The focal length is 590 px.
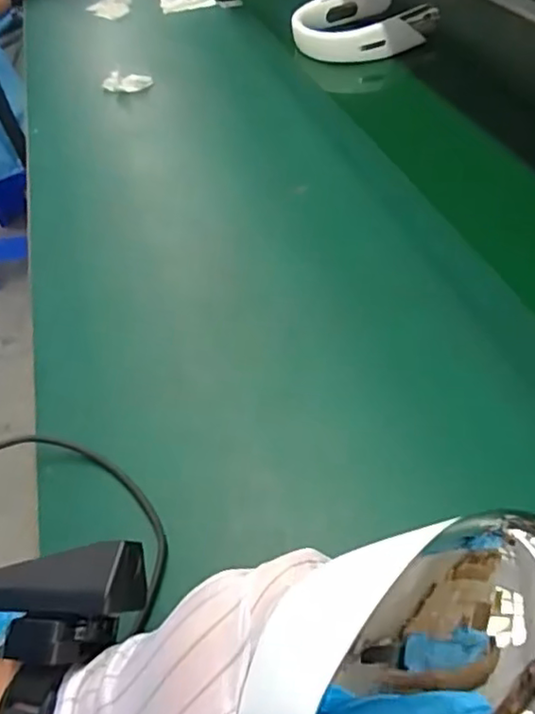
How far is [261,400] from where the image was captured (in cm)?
46.0

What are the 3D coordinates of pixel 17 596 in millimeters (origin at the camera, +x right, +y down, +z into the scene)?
(-110, 103, 292)

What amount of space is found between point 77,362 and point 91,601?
9.86 inches

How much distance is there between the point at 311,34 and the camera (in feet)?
2.738

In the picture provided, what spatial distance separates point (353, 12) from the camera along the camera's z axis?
0.911 meters

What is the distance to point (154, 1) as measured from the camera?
1.099 metres

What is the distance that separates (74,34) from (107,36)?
9.5 cm

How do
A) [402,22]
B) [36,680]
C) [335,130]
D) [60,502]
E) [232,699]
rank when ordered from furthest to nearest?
1. [402,22]
2. [335,130]
3. [60,502]
4. [36,680]
5. [232,699]

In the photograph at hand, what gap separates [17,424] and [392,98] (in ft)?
3.625

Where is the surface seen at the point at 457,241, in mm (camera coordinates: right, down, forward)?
(178, -109, 530)

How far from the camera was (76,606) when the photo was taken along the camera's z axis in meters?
0.279

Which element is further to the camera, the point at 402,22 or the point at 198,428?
the point at 402,22

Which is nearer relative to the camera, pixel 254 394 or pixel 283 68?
pixel 254 394

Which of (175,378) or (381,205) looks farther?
(381,205)

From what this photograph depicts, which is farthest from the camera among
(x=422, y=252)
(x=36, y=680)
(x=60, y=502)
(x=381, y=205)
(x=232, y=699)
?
(x=381, y=205)

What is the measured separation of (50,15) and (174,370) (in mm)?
1112

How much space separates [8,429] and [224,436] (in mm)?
1132

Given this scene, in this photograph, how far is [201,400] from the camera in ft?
1.516

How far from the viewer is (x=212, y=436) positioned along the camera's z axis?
43.9cm

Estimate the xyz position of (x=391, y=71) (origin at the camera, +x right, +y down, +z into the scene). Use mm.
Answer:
(193, -443, 851)

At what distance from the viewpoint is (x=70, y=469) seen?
17.09 inches

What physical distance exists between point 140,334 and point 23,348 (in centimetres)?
120.0

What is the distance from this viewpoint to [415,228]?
1.838 ft
